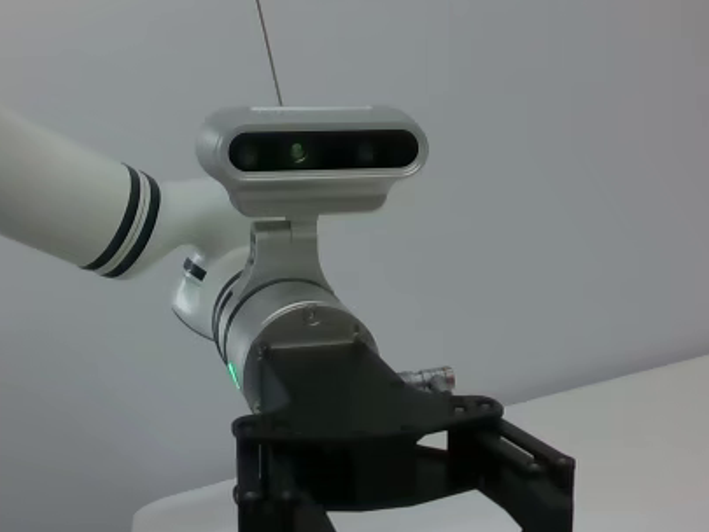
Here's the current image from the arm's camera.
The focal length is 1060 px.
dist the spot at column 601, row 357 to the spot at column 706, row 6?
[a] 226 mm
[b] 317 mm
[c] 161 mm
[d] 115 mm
b
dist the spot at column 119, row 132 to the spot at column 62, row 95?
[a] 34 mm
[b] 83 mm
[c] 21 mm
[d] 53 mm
d
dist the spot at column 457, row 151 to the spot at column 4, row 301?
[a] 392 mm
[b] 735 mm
a
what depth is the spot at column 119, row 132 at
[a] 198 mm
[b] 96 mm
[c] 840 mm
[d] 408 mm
c
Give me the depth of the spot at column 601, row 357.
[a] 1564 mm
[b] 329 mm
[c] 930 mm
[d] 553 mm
c
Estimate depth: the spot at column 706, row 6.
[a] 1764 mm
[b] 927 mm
b
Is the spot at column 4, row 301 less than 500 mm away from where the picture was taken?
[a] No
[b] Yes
a
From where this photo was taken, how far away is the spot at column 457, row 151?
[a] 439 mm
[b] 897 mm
b
